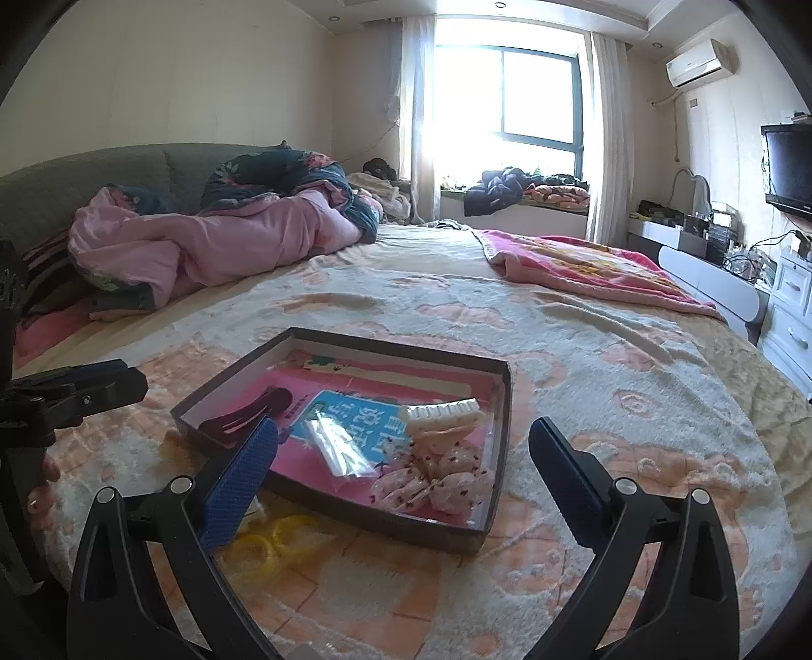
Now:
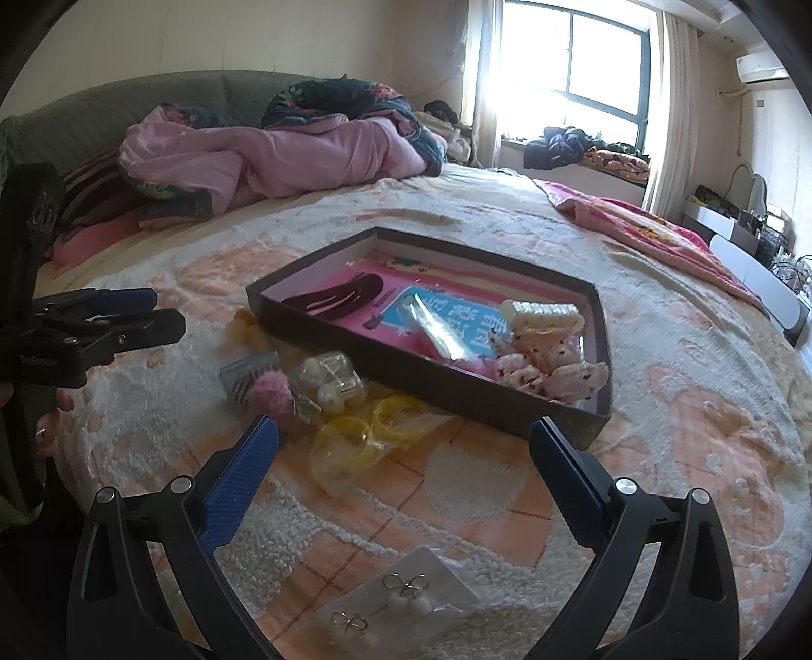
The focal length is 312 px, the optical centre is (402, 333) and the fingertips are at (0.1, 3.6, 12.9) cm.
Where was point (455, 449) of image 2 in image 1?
[347, 559]
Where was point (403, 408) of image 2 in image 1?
[298, 528]
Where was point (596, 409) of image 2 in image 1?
[482, 518]
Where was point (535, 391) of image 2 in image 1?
[413, 509]
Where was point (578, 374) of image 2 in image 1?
[456, 490]
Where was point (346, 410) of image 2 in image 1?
[251, 530]
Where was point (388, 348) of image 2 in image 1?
[280, 476]
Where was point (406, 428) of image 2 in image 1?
[299, 546]
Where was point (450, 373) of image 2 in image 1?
[333, 499]
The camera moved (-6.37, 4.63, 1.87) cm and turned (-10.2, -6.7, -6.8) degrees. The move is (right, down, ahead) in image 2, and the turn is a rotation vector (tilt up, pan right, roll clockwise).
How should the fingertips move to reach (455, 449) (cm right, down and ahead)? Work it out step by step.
In image 1: (347, 559)
Lens distortion: too large to triangulate
Estimated depth ~ 17.6 cm
Right of the camera ~ 3.2 cm
Down from the camera ~ 6.9 cm
From the fingertips = (right, down, depth) - fingertips = (3.2, 6.9, 17.6) - (0.1, 3.6, 12.9) = (3.1, 3.3, 4.7) cm
Between the fingers? no
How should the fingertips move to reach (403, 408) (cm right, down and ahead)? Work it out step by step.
In image 1: (298, 528)
Lens distortion: too large to triangulate
Estimated depth ~ 18.7 cm
Right of the camera = (x - centre x) * depth / focal length = (403 - 402) * 18.7 / 312 = 0.1 cm
Down from the camera = (y - centre y) * depth / focal length = (408 - 333) * 18.7 / 312 = 4.5 cm
From the fingertips = (right, down, depth) - fingertips = (0.1, 4.5, 18.7) - (0.1, 3.6, 12.9) = (0.0, 0.9, 5.8) cm
Between the fingers? no
